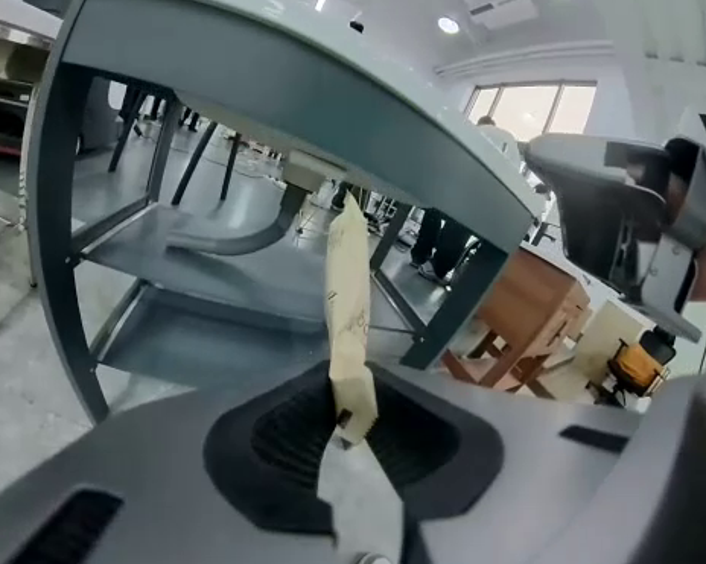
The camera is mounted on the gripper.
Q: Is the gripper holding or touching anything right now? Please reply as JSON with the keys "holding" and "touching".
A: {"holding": "nothing clearly visible", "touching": "nothing clearly visible"}
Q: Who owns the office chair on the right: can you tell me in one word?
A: Unknown
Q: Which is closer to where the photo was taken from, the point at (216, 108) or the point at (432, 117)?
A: The closer one is the point at (216, 108).
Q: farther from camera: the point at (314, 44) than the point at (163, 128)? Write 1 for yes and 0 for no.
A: 0
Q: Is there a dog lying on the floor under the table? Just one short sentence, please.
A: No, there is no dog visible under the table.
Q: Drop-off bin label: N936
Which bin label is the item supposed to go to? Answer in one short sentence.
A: It should go to the bin labelled N936.
